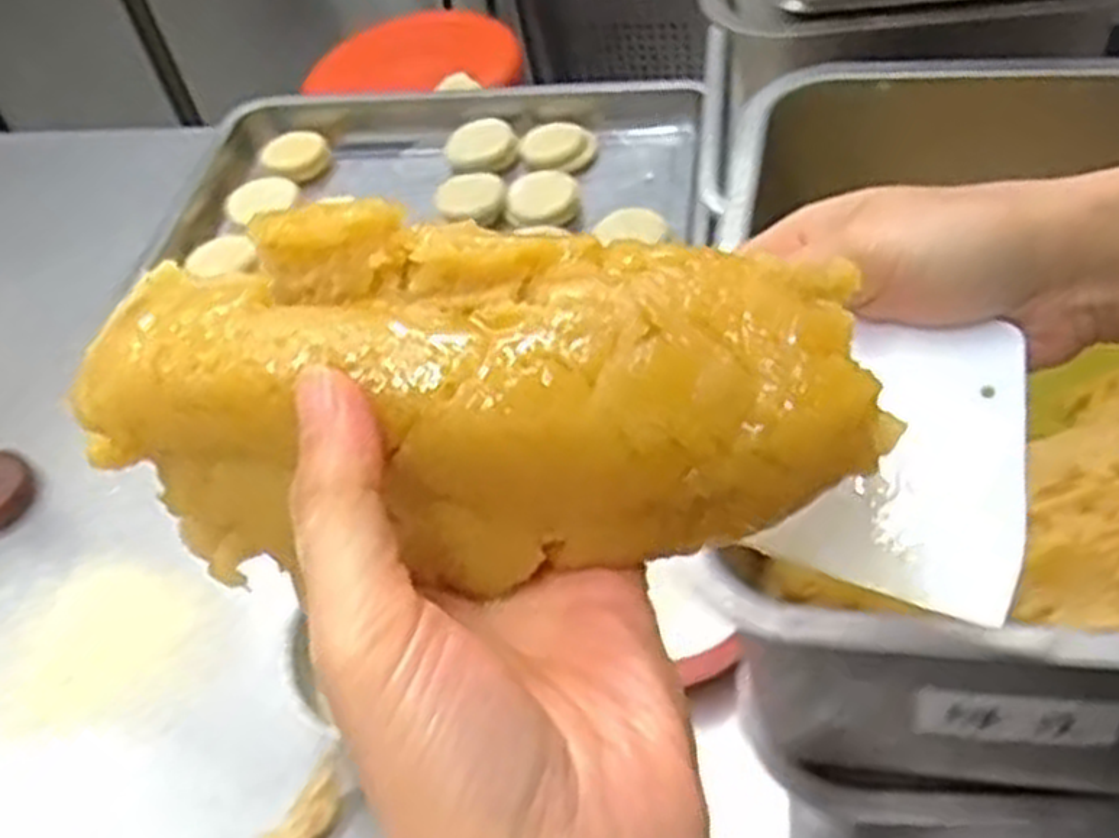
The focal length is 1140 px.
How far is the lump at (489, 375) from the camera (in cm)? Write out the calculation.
Opposite edges: (73, 390), (899, 427)
Physical span: about 18.5 cm
Span in the image = sqrt((899 - 73)^2 + (427 - 390)^2) = 827 px
Depth = focal length * physical span / span in the image = 1140 * 18.5 / 827 = 25.5 cm
